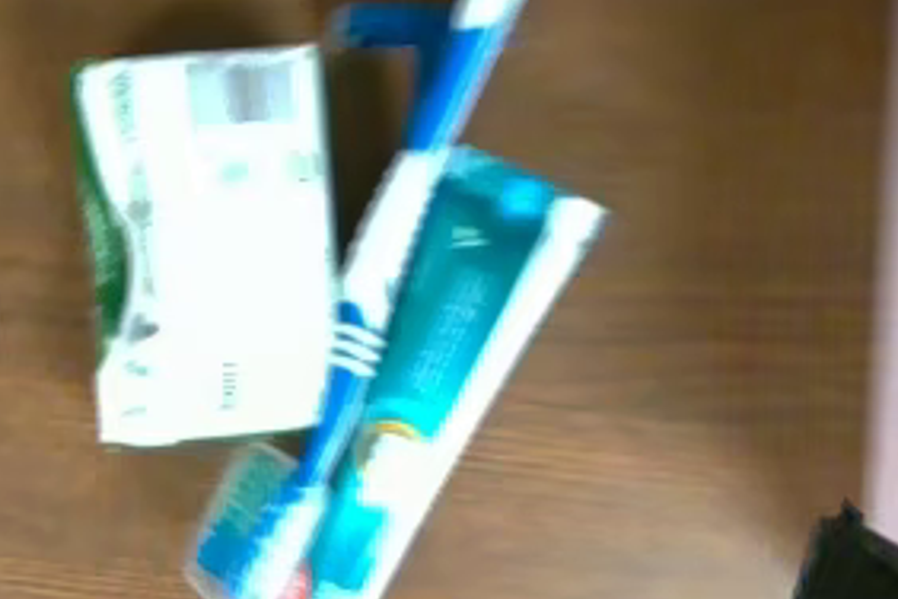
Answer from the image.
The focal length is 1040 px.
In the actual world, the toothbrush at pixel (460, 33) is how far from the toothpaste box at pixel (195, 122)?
Looks like 6.4 centimetres.
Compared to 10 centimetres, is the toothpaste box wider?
No.
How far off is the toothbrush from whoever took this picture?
It's about 23.7 centimetres away.
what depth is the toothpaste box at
The camera is 22.5 centimetres from the toothpaste box.
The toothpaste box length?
Around 8.3 centimetres long.
